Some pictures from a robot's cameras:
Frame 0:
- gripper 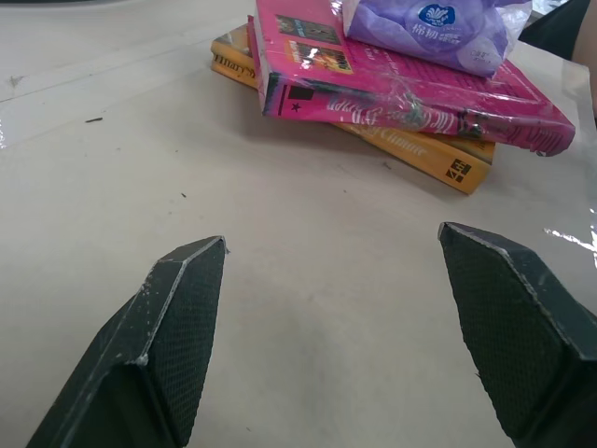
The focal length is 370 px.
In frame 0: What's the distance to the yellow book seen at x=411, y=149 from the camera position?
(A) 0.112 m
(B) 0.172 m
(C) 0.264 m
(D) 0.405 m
C
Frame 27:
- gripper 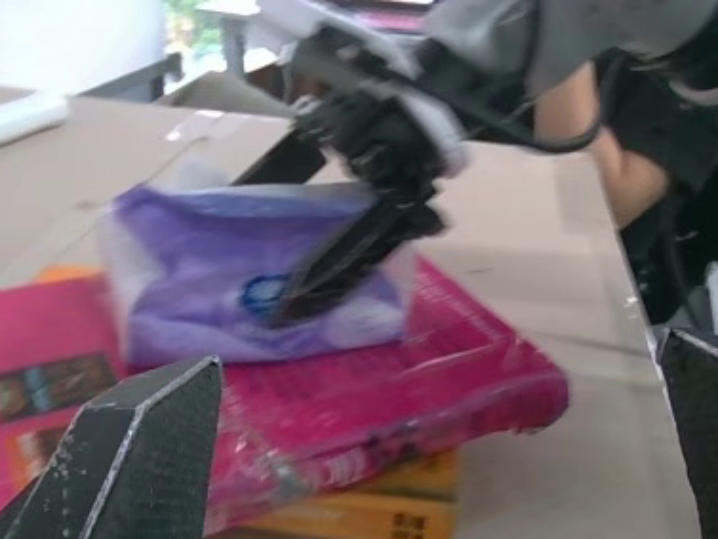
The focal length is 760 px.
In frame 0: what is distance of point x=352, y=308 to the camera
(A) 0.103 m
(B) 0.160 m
B
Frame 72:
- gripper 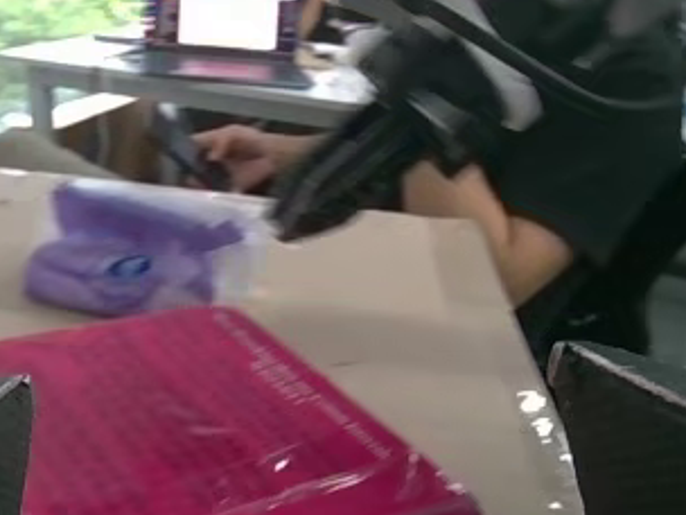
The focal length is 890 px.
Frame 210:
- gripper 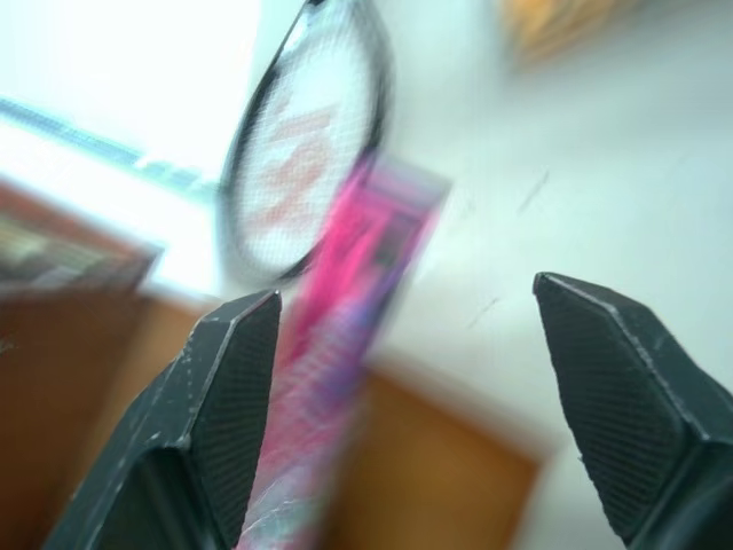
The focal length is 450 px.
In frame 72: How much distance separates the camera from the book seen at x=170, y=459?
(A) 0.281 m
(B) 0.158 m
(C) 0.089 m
A
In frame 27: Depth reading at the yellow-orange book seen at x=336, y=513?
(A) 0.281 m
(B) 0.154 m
A
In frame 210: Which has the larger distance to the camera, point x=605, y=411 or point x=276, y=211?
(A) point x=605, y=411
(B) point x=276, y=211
B
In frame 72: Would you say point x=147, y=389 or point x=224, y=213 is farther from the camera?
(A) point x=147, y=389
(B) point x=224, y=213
B
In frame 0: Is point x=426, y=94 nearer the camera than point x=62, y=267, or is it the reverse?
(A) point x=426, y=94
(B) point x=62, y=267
B
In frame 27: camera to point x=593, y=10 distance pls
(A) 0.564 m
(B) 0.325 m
B
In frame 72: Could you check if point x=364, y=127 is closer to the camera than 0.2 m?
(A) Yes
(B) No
B
